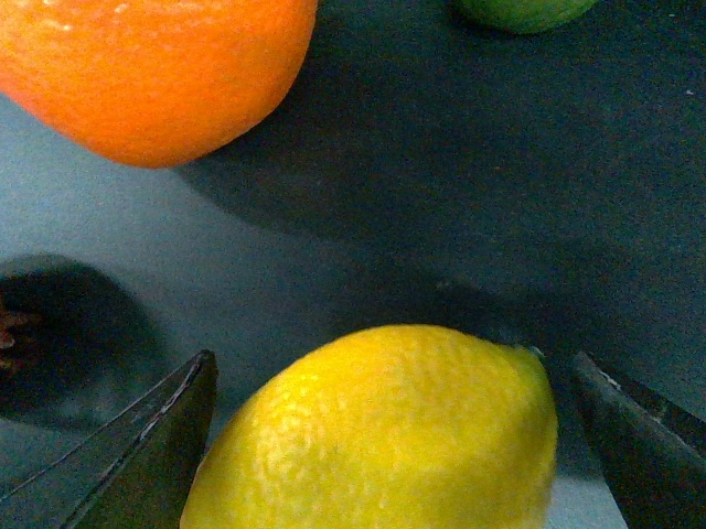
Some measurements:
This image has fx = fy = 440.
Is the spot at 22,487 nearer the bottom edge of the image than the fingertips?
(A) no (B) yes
(B) yes
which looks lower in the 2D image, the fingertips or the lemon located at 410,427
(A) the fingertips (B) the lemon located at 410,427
(B) the lemon located at 410,427
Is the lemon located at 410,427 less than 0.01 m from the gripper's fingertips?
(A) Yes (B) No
(B) No
